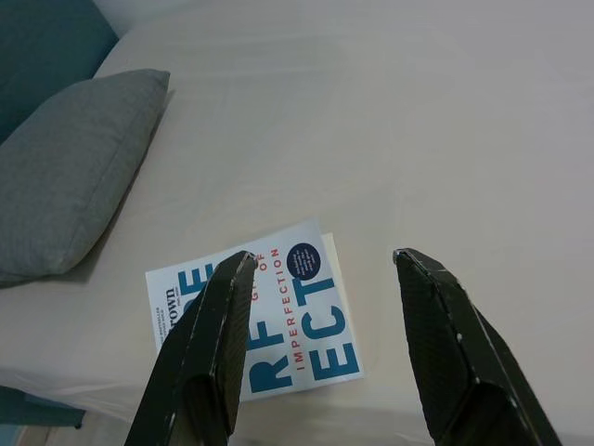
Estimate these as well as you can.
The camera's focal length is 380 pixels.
(1) Tell me the distance from the viewpoint to the white paperback book at (270, 321). Answer in meters. Number only.
Solution: 0.352
(2) Based on this photo, what's the distance between point (42, 193) and the white paperback book at (270, 321)? Answer in meters. Number only.
Solution: 0.349
(3) Between point (259, 408) and point (410, 134), what's the distance? Answer in meters. Number only.
Solution: 0.356
